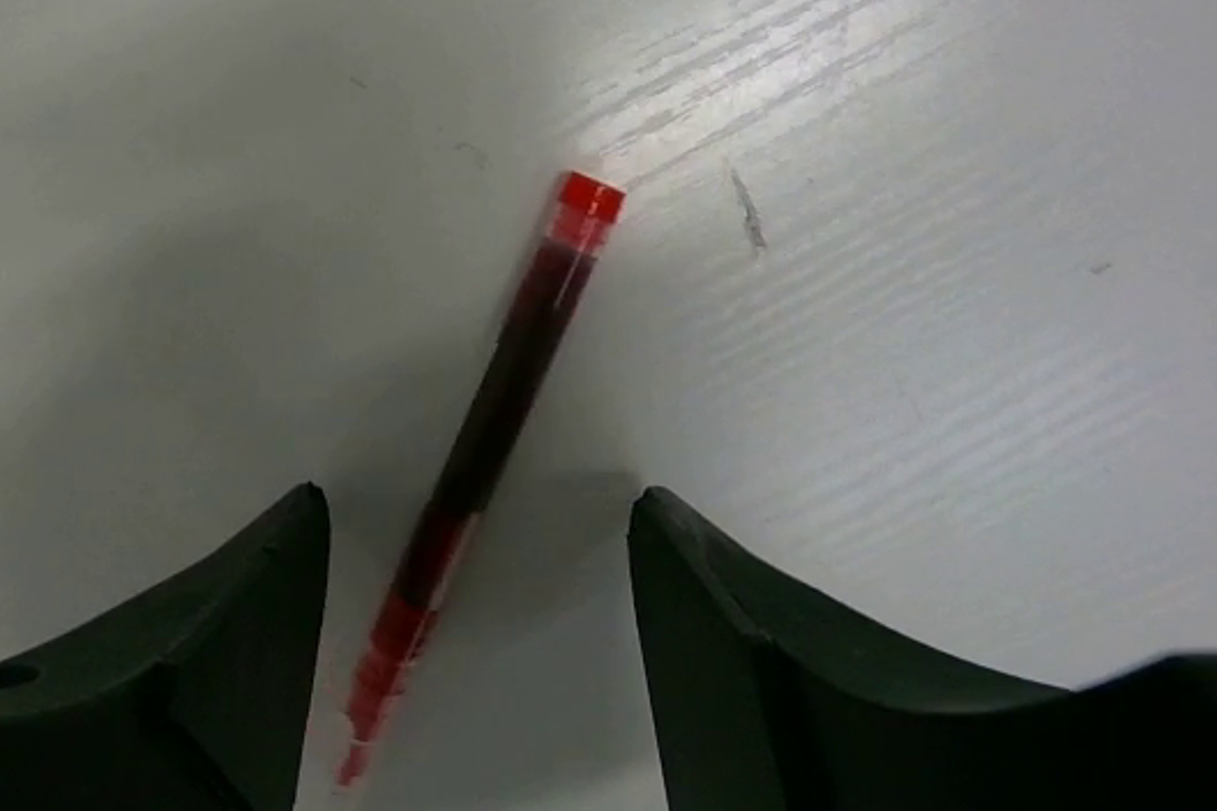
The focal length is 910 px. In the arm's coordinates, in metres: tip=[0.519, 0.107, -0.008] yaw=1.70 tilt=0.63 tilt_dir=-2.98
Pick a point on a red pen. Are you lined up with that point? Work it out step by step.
Red pen: pixel (584, 213)
Where the gripper would land if it went straight down: (479, 501)
Error right in the picture ≈ 0.016 m
Error up in the picture ≈ 0.047 m
Picture right, in the arm's axes = (cos(yaw), sin(yaw)) = (cos(1.70), sin(1.70)) = (-0.129, 0.992)
Picture up, in the arm's axes = (-sin(yaw), cos(yaw)) = (-0.992, -0.129)
Move = error right × picture right + error up × picture up = 0.016 × (-0.129, 0.992) + 0.047 × (-0.992, -0.129) = (-0.049, 0.010) m
Goal = tip + move = (0.519, 0.107) + (-0.049, 0.010) = (0.470, 0.117) m
Length of the move = √((-0.049)² + 0.010²) = 0.050 m
Lined up (within 0.02 m)? 0.050 ≥ 0.02, so no
